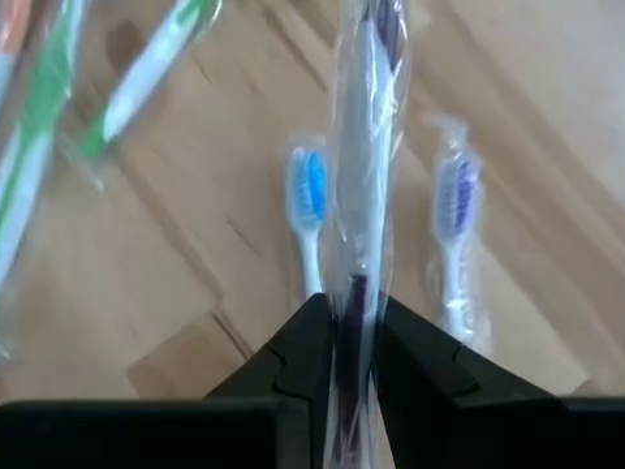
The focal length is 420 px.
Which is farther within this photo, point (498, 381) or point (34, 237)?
point (34, 237)

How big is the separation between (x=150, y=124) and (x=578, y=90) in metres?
0.17

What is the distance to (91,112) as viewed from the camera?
0.16m

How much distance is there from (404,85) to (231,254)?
0.310ft

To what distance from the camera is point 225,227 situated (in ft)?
0.50

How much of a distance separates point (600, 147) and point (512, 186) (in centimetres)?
4.1

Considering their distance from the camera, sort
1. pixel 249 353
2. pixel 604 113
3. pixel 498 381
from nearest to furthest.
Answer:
1. pixel 498 381
2. pixel 249 353
3. pixel 604 113

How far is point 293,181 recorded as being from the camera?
154 mm

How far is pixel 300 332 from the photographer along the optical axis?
3.12 inches

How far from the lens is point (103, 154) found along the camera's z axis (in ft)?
0.51

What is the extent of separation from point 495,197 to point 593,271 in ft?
0.15

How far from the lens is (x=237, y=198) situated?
0.15 metres

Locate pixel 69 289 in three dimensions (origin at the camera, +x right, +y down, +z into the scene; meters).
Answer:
(-0.085, 0.020, 0.147)

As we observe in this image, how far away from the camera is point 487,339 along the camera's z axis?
0.486 feet

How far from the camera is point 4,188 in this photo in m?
0.15

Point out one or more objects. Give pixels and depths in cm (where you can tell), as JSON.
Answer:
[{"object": "blue-bristled brush", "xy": [306, 207], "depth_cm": 15.0}, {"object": "purple-bristled brush", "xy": [453, 223], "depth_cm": 15.4}, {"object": "dark purple handle", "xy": [363, 155]}]

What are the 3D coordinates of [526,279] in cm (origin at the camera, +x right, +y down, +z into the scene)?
(7.8, 1.6, 15.3)

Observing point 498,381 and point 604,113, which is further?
point 604,113
